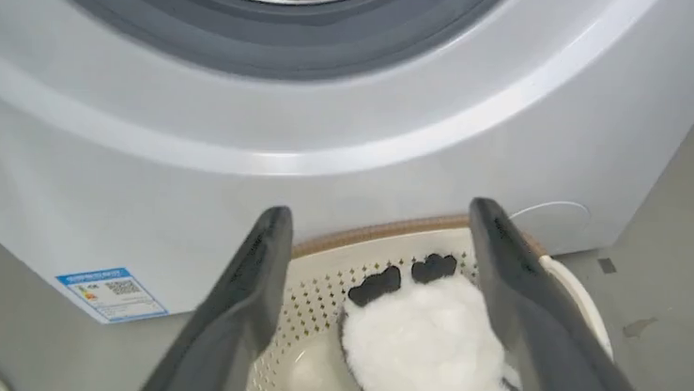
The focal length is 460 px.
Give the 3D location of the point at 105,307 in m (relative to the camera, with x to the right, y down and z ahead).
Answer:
(-0.262, 0.122, 0.515)

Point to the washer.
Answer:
[344, 135]

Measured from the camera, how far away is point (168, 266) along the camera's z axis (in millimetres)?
464

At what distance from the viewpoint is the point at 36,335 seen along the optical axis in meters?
0.583

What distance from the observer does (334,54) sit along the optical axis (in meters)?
0.317

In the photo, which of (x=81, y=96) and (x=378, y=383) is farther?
(x=378, y=383)

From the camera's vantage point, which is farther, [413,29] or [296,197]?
[296,197]

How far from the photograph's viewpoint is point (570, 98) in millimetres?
336

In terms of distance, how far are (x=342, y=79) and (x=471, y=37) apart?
0.097 meters

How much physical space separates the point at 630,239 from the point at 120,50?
0.598 metres

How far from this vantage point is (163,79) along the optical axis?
31.8 cm

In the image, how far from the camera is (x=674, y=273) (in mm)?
534

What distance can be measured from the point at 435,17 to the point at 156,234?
301 millimetres

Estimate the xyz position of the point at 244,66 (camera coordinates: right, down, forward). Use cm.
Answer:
(-7.1, -8.8, 31.6)

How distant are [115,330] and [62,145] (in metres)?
0.322

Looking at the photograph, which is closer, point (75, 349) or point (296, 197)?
point (296, 197)

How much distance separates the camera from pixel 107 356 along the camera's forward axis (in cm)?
55.4

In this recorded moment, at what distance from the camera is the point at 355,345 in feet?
1.373

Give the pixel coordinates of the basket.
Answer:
(316, 304)

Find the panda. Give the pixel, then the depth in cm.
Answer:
(438, 382), 38.3 cm
